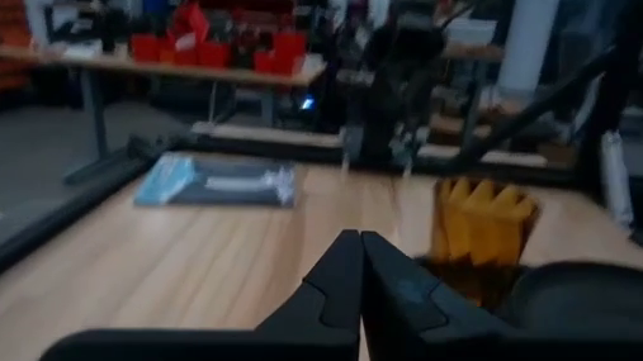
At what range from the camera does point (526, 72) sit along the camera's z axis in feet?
16.420

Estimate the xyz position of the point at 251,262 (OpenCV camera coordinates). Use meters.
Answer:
(-0.075, 0.088, 0.439)

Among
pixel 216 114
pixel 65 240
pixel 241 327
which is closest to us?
pixel 241 327

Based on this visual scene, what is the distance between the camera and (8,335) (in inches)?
12.60

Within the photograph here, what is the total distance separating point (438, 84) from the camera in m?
0.623

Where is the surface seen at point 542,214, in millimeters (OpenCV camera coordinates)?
(327, 51, 600)

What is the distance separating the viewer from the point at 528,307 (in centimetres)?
37.5

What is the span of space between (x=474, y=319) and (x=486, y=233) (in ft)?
0.948

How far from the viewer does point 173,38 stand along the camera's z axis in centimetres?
226.3

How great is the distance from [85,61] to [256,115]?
4.374 ft

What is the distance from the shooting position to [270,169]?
2.260 ft

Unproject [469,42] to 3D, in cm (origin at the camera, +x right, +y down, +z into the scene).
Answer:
(74.0, -69.0, 203.6)

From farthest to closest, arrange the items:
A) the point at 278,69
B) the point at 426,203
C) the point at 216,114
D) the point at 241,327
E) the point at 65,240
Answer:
the point at 216,114
the point at 278,69
the point at 426,203
the point at 65,240
the point at 241,327

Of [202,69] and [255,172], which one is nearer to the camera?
[255,172]

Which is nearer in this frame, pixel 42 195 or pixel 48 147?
pixel 42 195

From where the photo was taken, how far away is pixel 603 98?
25.14 inches

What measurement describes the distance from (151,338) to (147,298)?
1.245 feet

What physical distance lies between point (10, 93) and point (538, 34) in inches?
223.85

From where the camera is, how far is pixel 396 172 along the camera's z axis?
721 millimetres

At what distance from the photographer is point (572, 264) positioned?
41.3 cm

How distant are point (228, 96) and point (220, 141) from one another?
100.04 inches

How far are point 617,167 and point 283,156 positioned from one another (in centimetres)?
54.9

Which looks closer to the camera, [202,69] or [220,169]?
[220,169]
